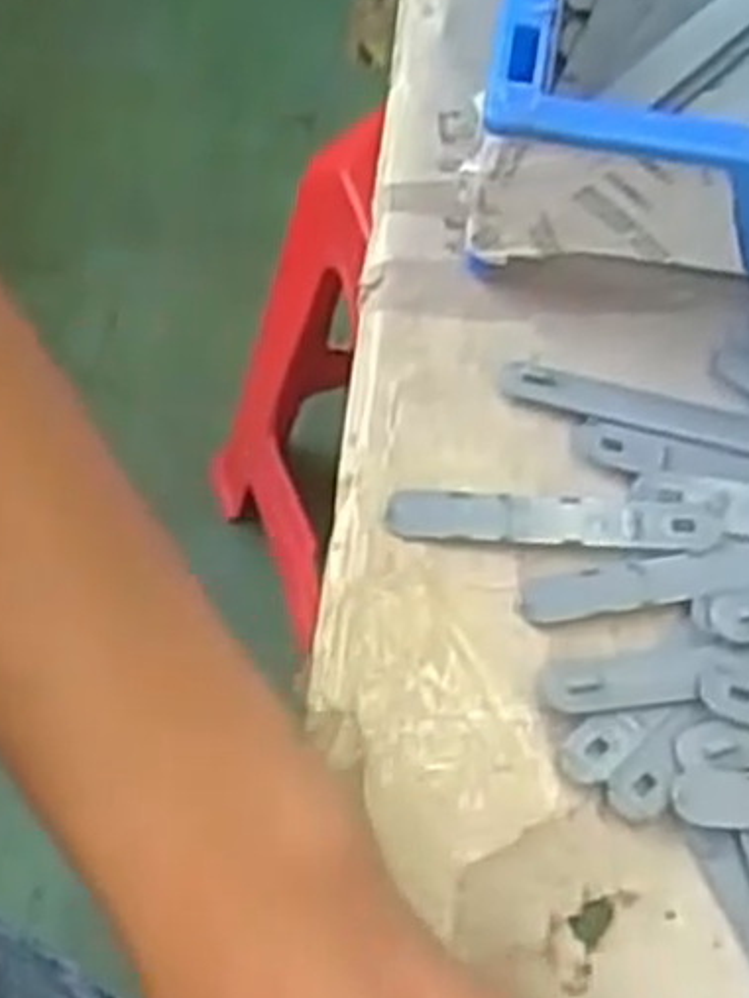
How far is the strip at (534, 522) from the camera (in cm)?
42.0
